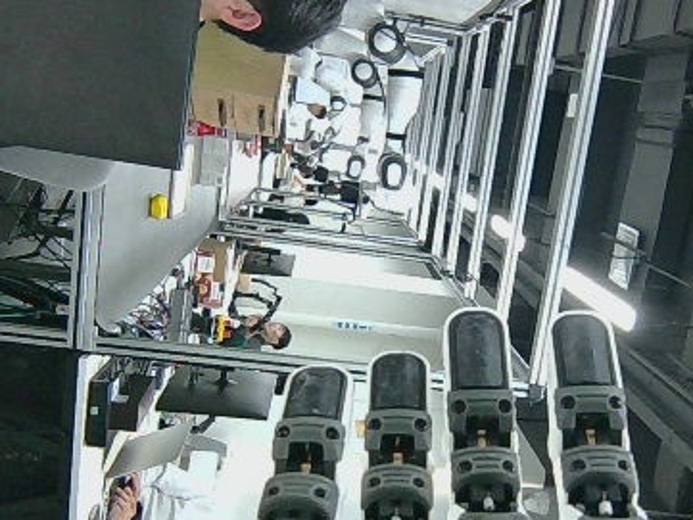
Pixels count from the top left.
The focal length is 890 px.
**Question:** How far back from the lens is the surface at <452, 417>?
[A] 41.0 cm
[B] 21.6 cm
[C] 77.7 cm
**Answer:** [B]

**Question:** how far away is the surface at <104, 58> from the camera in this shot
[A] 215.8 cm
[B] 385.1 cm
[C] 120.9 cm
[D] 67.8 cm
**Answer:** [D]

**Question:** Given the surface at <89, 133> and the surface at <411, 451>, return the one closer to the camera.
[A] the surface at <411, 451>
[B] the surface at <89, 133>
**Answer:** [A]

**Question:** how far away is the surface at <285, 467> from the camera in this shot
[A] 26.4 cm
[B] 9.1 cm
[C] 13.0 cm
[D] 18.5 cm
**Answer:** [A]

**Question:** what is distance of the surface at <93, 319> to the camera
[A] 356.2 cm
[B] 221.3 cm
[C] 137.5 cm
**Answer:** [B]

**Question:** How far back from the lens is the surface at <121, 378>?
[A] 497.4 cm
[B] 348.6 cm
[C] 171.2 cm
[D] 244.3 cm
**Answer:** [D]

